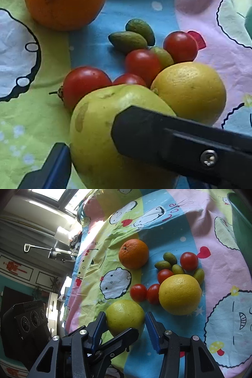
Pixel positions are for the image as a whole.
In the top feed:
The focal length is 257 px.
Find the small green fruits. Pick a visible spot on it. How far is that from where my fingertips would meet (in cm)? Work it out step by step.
Where the fingertips would meet: at (132, 151), depth ≈ 13.1 cm
Small green fruits: at (128, 41), depth ≈ 20.9 cm
Forward = object depth − fingertip depth = 20.9 − 13.1 = 7.8 cm
Right of the fingertips ≈ -0.4 cm
Down from the fingertips ≈ -7.0 cm
Distance = √(forward² + right² + down²) = √(7.8² + (-0.4)² + (-7.0)²) = 10.5 cm
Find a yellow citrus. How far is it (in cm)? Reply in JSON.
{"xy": [190, 91], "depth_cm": 16.7}
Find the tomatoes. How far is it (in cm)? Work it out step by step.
Position in the image: (86, 83)
Edges: (61, 96), (102, 70)
Span in pixels = √((102 − 61)² + (96 − 70)²) = 49 px
Actual span ≈ 3.2 cm
Distance from the camera = focal length × actual span ÷ span in pixels = 257 × 3.2 ÷ 49 = 16.8 cm
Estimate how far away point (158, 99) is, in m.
0.12
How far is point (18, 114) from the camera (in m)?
0.15
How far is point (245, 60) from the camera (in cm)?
25.0
